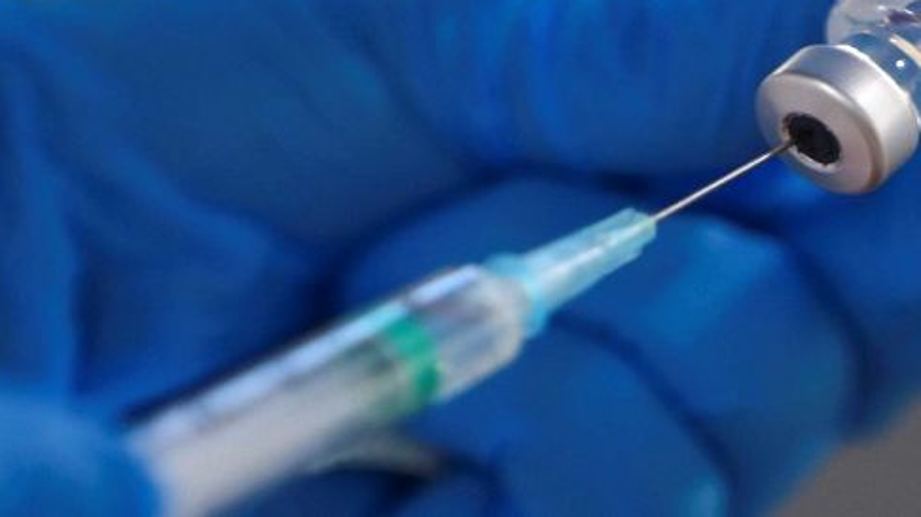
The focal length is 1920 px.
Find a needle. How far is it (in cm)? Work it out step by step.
Pixel: (721, 182)
Edge pixels: (654, 218), (794, 142)
Apparent size = √((794 - 654)² + (218 - 142)²) = 159 px
Actual size ≈ 1.6 cm
Distance from the camera = focal length × actual size / apparent size = 1920 × 1.6 / 159 = 19.3 cm
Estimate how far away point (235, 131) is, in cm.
22.3
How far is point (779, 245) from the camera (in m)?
0.214
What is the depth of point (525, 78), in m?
0.227
